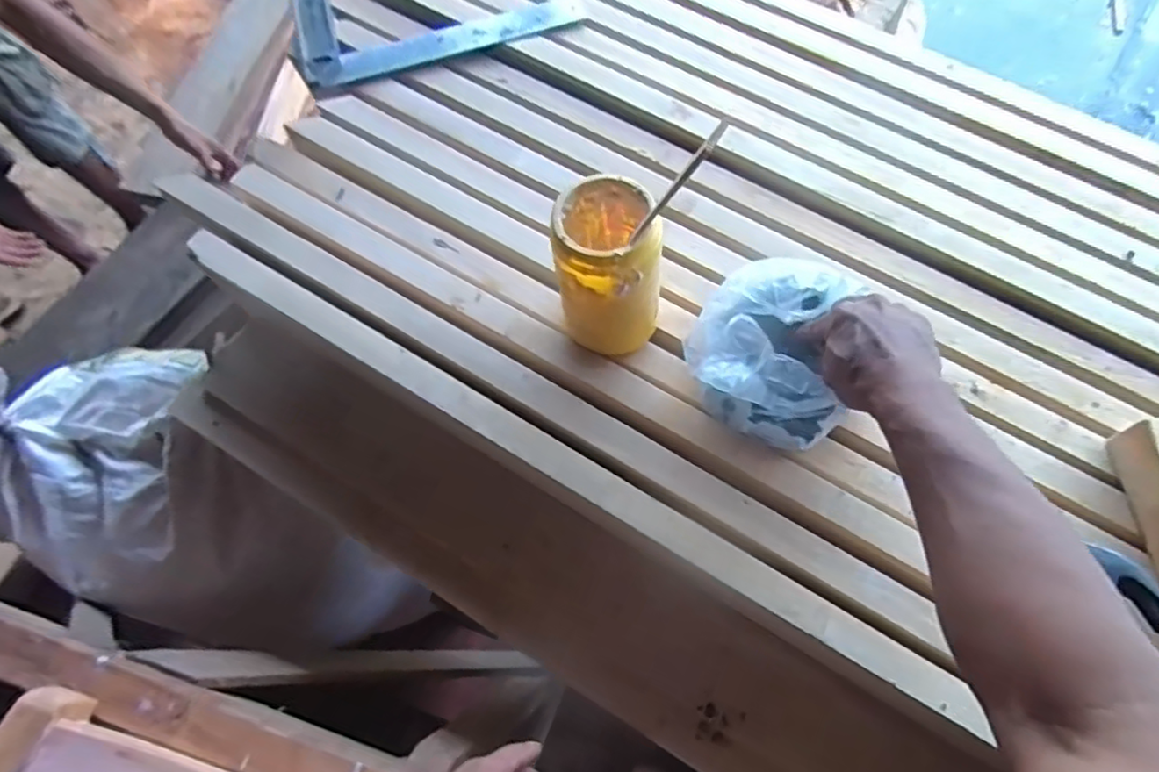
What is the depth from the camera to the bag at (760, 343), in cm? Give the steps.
Edge pixels: (778, 257), (778, 448)
Actual span across the line of sight ≈ 17.4 cm
Span in the image = 448 - 257 = 191 px
Focal length ≈ 620 px
Depth = focal length * actual span / span in the image = 620 * 17.4 / 191 = 56.5 cm
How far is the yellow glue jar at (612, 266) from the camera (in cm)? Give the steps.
Edge pixels: (605, 174), (605, 355)
Actual span across the line of sight ≈ 16.6 cm
Span in the image = 355 - 174 = 181 px
Depth = focal length * actual span / span in the image = 620 * 16.6 / 181 = 56.9 cm
